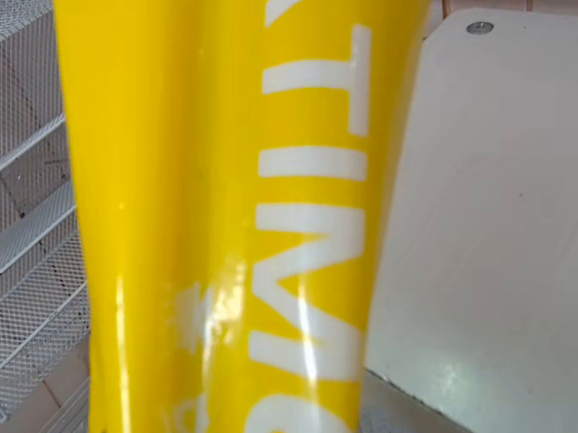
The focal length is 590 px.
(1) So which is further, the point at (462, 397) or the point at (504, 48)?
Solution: The point at (504, 48).
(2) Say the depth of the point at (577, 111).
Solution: Roughly 23.5 cm.
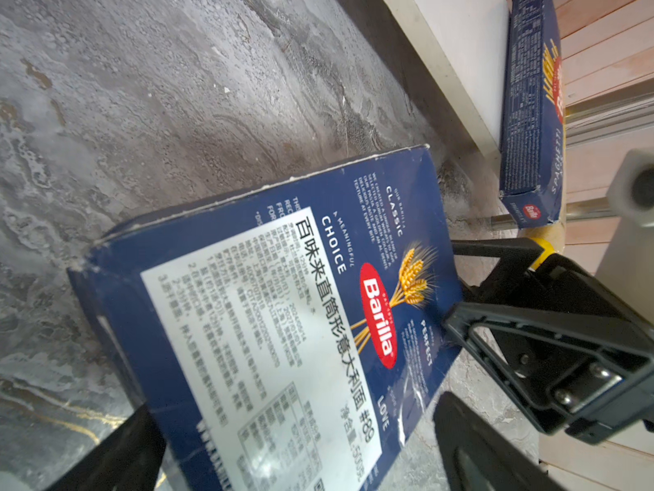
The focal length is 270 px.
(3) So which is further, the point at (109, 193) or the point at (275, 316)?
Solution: The point at (109, 193).
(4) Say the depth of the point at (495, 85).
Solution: Roughly 31.6 cm.
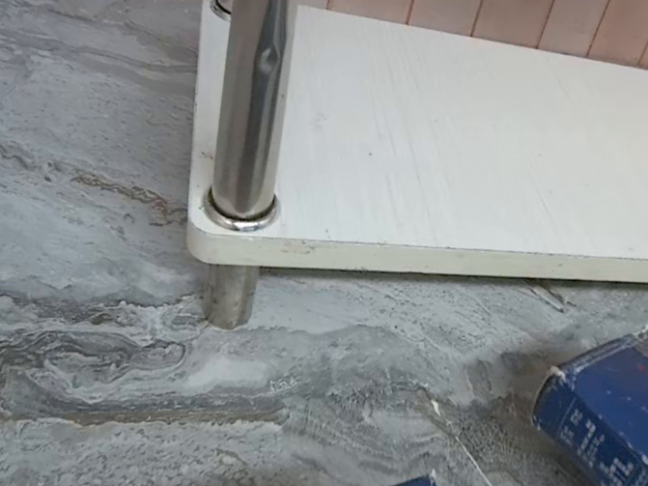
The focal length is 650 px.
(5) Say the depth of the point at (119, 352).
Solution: Roughly 30.5 cm.
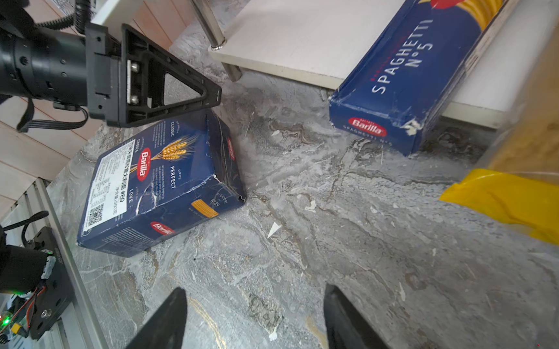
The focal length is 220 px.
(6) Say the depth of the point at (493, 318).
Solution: Roughly 17.5 cm.
